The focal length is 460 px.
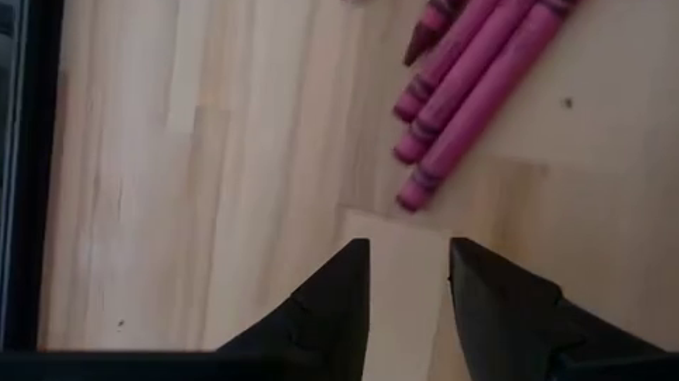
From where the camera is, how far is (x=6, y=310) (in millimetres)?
323

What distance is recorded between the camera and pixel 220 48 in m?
0.21

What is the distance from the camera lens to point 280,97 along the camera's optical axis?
0.18 meters

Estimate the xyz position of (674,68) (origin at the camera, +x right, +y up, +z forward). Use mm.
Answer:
(81, 30, 102)

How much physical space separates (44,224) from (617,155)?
1.137 feet

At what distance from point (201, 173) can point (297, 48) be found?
77 mm

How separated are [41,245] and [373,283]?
27.1cm

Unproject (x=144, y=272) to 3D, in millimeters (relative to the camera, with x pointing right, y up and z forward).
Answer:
(-102, -43, 247)

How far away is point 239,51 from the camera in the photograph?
0.20 meters

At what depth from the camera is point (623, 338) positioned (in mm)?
59

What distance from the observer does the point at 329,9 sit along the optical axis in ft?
0.55

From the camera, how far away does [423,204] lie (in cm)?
14.2

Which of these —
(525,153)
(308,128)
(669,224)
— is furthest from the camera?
(308,128)

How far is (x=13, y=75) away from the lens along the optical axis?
30.7 centimetres

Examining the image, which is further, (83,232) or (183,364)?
(83,232)

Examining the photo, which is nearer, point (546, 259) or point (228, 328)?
point (546, 259)

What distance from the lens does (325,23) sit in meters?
0.17

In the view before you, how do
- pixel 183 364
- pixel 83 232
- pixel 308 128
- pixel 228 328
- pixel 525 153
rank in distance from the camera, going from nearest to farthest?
pixel 183 364 < pixel 525 153 < pixel 308 128 < pixel 228 328 < pixel 83 232

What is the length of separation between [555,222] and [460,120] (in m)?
0.04

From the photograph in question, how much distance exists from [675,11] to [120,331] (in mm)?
285

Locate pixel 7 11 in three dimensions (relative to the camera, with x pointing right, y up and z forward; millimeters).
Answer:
(-212, 115, 305)

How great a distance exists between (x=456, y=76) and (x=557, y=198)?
1.78 inches

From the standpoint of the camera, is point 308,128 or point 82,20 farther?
point 82,20
